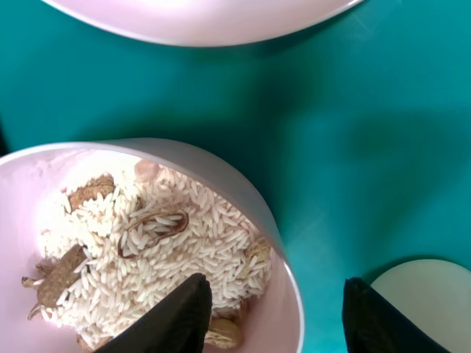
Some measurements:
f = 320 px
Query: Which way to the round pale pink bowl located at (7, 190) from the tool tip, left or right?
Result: Left.
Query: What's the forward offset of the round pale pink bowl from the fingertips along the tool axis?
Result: About 20mm.
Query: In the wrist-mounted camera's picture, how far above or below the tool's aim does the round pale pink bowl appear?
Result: Up: 23mm.
